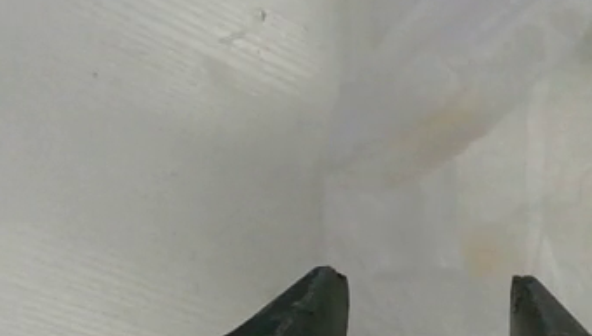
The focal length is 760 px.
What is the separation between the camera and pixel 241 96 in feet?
1.13

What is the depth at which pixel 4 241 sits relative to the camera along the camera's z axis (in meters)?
0.34

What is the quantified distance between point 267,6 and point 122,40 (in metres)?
0.06

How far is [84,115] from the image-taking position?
1.124 feet

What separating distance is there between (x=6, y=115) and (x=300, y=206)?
4.96 inches

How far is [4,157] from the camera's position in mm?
343

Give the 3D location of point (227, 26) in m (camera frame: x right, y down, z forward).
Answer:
(-0.028, -0.061, 0.341)

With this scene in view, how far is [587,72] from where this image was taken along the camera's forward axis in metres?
0.34

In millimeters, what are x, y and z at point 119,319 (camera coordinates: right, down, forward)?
(-75, 67, 348)

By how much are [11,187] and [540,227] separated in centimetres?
23.5

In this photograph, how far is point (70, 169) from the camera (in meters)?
0.34

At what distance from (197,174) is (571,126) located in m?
0.17

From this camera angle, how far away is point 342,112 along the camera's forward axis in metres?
0.34

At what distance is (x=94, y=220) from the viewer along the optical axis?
1.133ft

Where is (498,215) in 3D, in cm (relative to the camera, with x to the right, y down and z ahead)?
(9.7, 2.2, 34.9)

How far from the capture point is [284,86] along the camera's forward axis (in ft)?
1.13

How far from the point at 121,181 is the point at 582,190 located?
212mm

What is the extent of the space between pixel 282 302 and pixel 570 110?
26.3 cm
